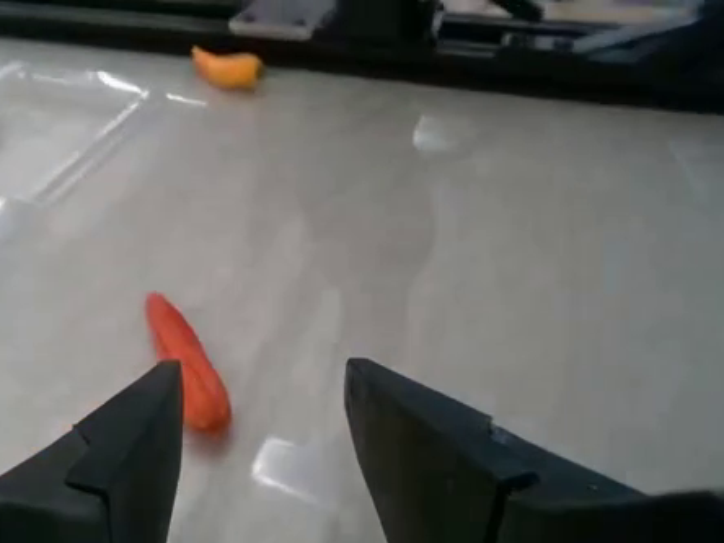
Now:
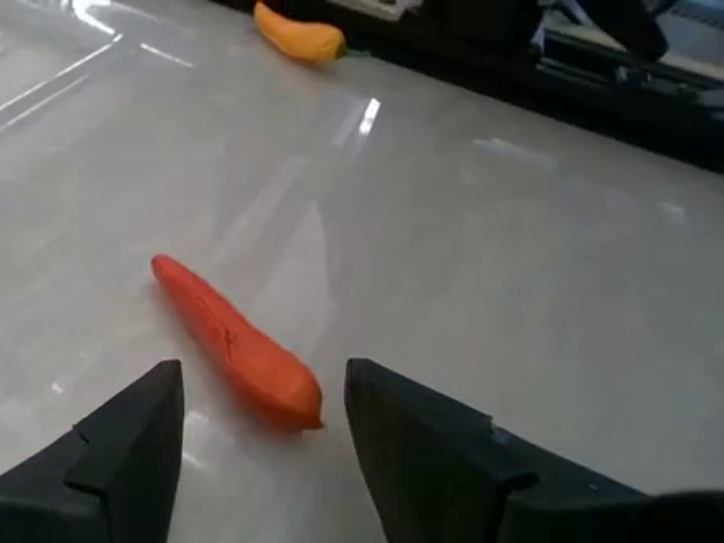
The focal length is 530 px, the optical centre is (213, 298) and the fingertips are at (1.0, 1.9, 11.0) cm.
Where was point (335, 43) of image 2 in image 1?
[254, 67]
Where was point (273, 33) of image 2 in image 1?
[206, 70]
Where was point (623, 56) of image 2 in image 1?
[512, 21]
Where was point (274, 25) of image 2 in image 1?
[207, 63]
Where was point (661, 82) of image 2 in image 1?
[540, 39]
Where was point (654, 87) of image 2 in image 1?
[533, 45]
